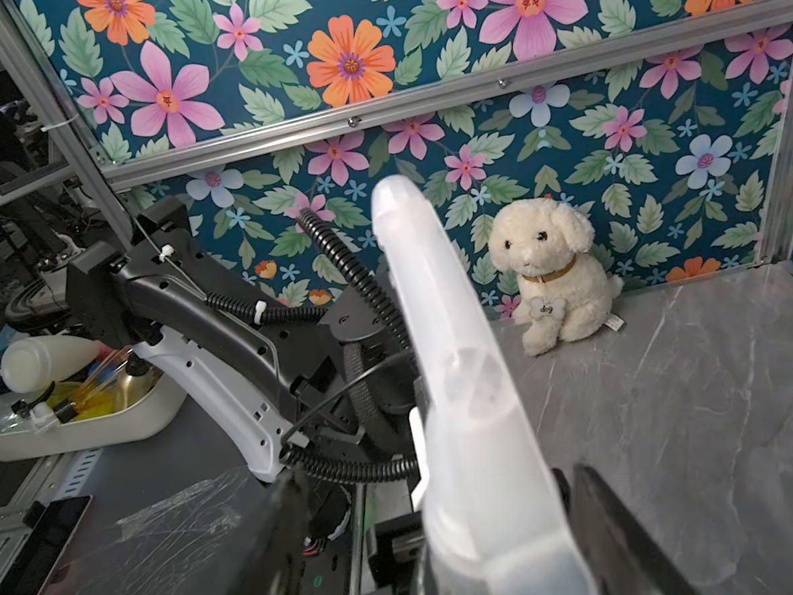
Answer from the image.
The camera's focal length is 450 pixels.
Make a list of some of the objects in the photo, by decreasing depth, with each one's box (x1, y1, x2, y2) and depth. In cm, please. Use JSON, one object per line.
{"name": "white plastic bottle", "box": [1, 335, 103, 395], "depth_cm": 75.1}
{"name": "cream plush dog", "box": [489, 198, 623, 356], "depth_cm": 68.2}

